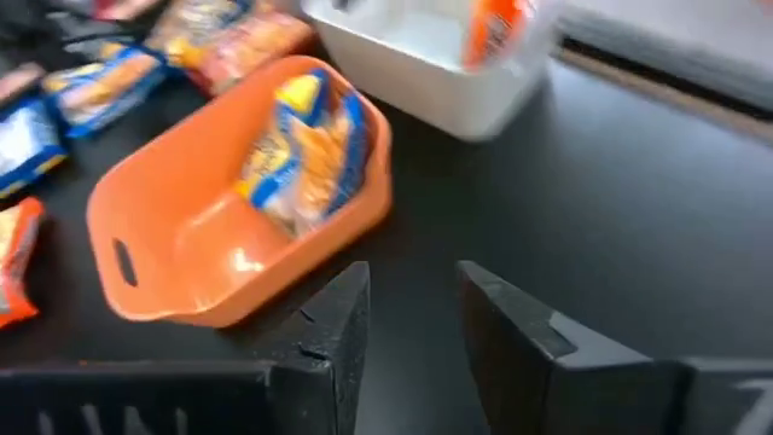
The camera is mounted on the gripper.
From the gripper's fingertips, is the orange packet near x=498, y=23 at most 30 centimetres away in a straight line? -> yes
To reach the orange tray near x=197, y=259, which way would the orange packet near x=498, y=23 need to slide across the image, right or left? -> left
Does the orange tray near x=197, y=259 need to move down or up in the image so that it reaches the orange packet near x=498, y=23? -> up
